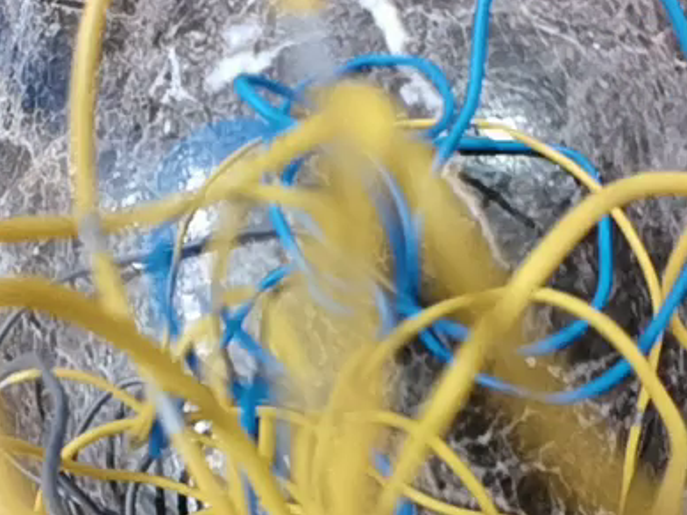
Checking: how far is the spot at pixel (x=636, y=420) from my camera right now? Use a full sentence. The image puts the spot at pixel (x=636, y=420) at a depth of 0.091 m.
Please tell me the depth of the spot at pixel (x=340, y=177) as seen from the camera. Use a full sentence. The range from the camera to the spot at pixel (x=340, y=177) is 0.110 m.
Now find how far the spot at pixel (x=153, y=135) is from the spot at pixel (x=636, y=420). Use a full sentence. As the crow flies, the spot at pixel (x=636, y=420) to the spot at pixel (x=153, y=135) is 0.112 m.
